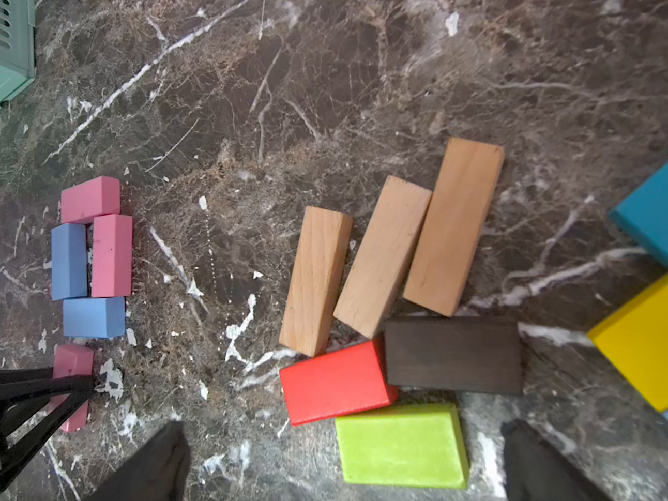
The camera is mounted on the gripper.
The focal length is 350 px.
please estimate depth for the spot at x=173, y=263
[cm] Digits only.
26.4

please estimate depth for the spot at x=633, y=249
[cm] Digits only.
13.9

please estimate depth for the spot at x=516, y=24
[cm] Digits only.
16.2

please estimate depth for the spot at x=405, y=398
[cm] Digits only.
18.2

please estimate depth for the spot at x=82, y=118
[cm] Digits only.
33.3

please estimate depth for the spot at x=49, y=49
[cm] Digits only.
36.9

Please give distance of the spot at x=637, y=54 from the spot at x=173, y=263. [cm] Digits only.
28.9

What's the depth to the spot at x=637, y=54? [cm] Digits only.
14.0

